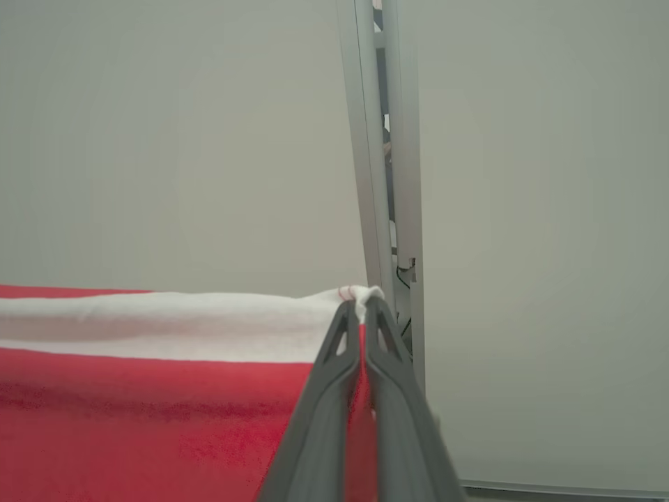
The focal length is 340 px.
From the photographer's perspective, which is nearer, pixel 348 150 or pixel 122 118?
pixel 348 150

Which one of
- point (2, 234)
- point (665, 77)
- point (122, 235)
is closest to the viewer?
point (665, 77)

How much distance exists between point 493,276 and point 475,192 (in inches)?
4.35

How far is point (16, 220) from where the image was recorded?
23.97 inches

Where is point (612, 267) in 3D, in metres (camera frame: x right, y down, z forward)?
(0.327, 0.018, 0.378)

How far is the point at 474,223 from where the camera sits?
0.41m

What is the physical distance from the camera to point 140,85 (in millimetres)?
477

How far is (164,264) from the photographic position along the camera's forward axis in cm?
55.3

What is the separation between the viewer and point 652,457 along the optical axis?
422 mm

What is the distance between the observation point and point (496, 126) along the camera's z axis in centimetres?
38.0

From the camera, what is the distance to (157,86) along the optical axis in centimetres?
47.0

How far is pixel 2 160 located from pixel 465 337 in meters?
0.77

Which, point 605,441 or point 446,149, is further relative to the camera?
point 605,441

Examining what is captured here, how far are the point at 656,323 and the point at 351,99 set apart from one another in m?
0.45

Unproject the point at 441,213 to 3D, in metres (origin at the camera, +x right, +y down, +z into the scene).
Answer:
(0.132, -0.047, 0.419)

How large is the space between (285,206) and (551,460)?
0.55 m

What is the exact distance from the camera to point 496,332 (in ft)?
1.46

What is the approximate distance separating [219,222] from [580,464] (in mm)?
646

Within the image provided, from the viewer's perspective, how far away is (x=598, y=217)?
14.53 inches

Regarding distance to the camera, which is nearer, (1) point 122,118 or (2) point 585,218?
(2) point 585,218

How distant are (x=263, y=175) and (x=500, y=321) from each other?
1.209 ft

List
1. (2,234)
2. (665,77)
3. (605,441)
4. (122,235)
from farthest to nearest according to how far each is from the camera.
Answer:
1. (2,234)
2. (122,235)
3. (605,441)
4. (665,77)

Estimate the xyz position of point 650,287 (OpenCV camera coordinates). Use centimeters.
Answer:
(37.1, 4.2, 36.9)
